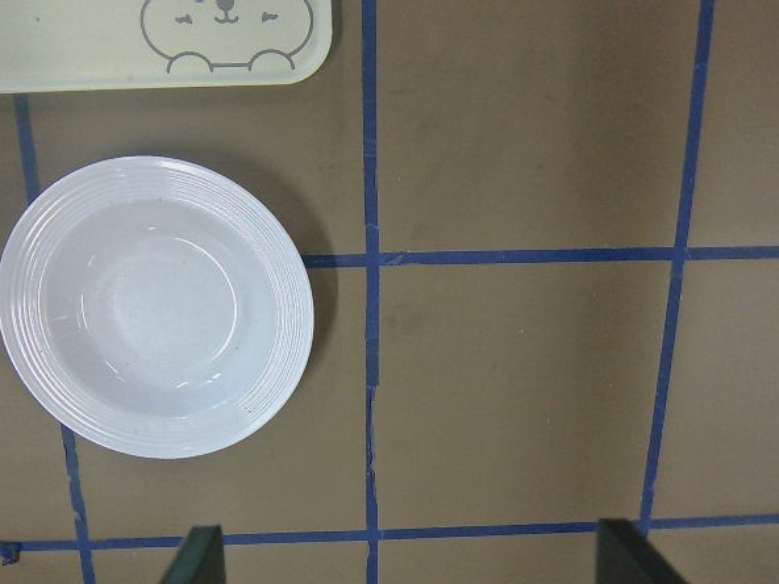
distance camera the round plate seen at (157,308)
Roughly is fine. -> 0.46 metres
The round plate - up or down from the gripper axis in the wrist image? -> up
which way to nudge the arm for the round plate, left or right -> left
